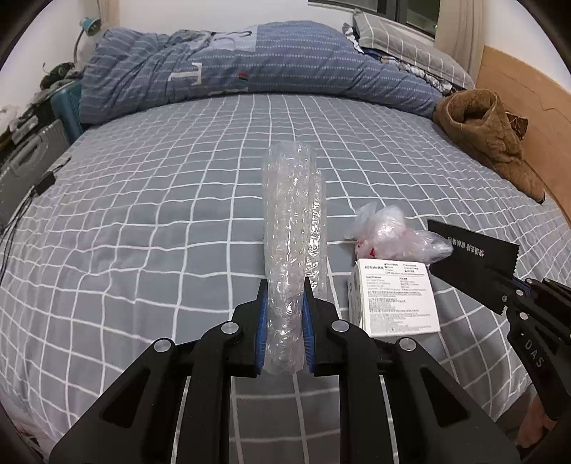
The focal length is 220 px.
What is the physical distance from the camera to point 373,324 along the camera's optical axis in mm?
135

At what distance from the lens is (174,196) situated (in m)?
0.265

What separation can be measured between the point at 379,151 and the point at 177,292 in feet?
1.383

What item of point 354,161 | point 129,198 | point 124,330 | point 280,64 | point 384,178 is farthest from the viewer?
point 280,64

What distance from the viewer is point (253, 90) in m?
0.630

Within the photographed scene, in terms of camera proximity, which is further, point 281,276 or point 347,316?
point 347,316

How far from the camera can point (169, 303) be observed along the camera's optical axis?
0.555 feet

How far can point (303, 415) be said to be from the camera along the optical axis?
12.0 cm

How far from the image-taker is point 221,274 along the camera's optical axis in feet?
0.637

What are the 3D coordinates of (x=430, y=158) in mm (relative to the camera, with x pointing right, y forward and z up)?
(341, 404, 176)

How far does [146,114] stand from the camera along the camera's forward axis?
562 mm

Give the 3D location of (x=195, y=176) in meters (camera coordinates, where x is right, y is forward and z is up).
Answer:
(-0.132, 0.300, 0.087)

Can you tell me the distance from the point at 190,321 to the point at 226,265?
63mm

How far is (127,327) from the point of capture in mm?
147

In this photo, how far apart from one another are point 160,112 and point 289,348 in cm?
76.1

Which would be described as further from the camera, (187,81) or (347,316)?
(187,81)

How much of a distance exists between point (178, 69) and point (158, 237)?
679 mm

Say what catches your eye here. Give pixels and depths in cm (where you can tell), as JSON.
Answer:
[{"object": "white box", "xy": [397, 296], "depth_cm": 15.0}, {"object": "crumpled clear plastic bag", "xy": [392, 233]}, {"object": "packet", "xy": [470, 257], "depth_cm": 13.7}, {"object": "rolled blue quilt", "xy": [249, 68], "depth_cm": 54.9}, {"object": "brown fleece garment", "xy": [488, 135]}, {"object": "wooden headboard", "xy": [528, 100]}]
